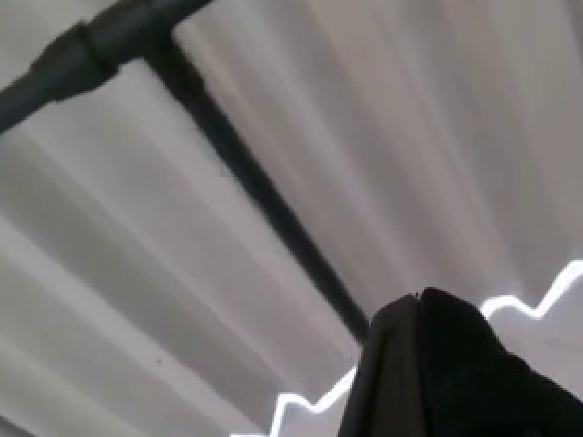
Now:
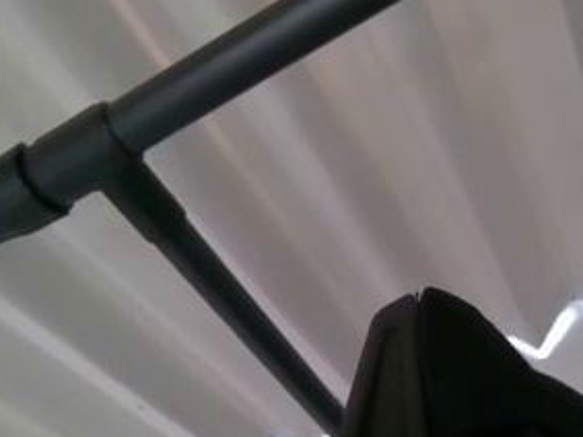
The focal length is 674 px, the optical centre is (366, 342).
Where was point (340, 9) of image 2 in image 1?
out of view
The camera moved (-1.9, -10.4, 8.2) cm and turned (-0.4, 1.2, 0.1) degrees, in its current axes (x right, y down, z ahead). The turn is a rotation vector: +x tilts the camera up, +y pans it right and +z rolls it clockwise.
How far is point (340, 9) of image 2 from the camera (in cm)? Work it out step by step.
Match in image 1: out of view, so can't triangulate
Estimated depth ≈ 30.5 cm
